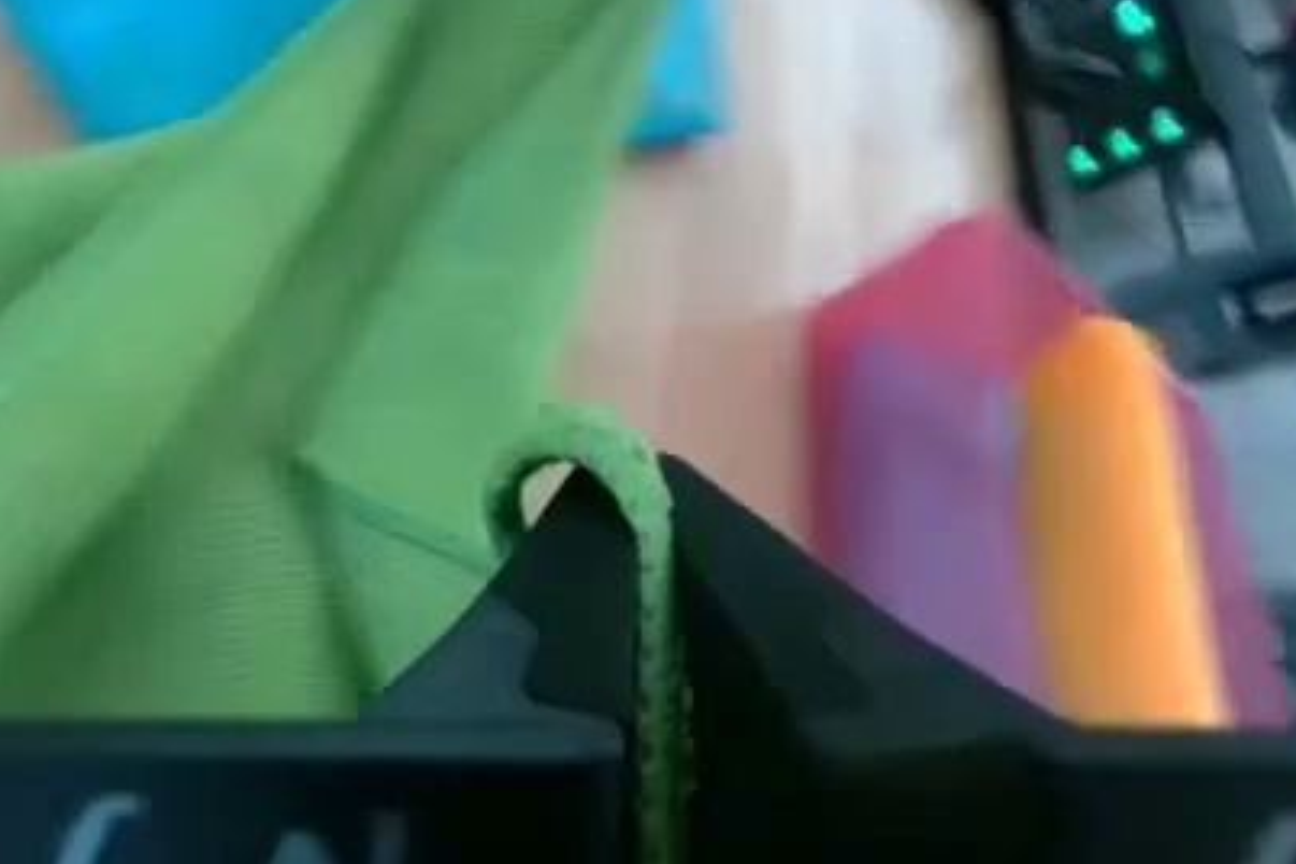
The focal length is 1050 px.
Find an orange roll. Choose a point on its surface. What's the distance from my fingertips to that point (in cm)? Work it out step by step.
Where the fingertips would meet: at (615, 516), depth ≈ 10.9 cm
Orange roll: at (1120, 527), depth ≈ 31.5 cm
Forward = object depth − fingertip depth = 31.5 − 10.9 = 20.6 cm
Right of the fingertips ≈ 17.3 cm
Down from the fingertips ≈ 3.9 cm
Distance = √(forward² + right² + down²) = √(20.6² + 17.3² + 3.9²) = 27.2 cm
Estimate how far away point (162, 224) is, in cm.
16.7
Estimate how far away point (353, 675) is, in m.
0.18
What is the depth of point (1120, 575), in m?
0.31
